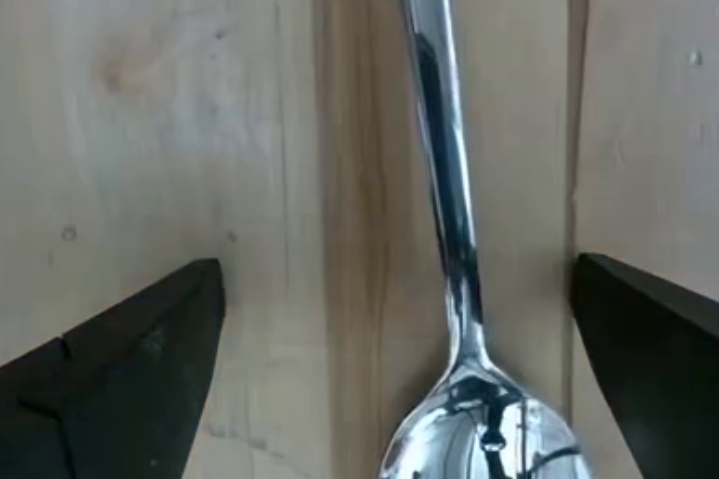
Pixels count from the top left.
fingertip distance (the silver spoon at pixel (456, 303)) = 0.9 centimetres
